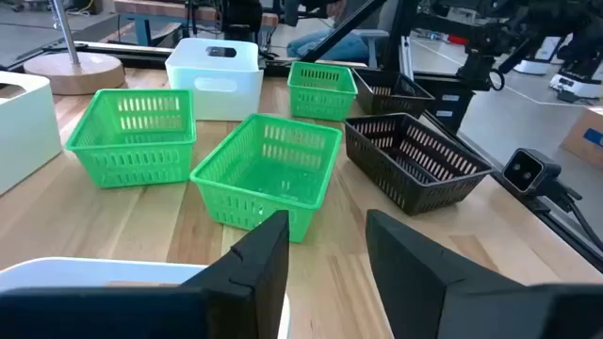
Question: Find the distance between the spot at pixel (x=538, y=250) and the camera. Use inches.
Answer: Its depth is about 12 in.

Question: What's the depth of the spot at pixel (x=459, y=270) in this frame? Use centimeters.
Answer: Estimated at 6 cm.

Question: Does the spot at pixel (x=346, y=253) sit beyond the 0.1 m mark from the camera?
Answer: Yes

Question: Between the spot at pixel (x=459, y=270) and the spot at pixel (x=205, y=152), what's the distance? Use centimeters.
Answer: I'd say 37 cm.

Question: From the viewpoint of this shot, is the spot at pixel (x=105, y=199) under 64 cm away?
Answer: Yes

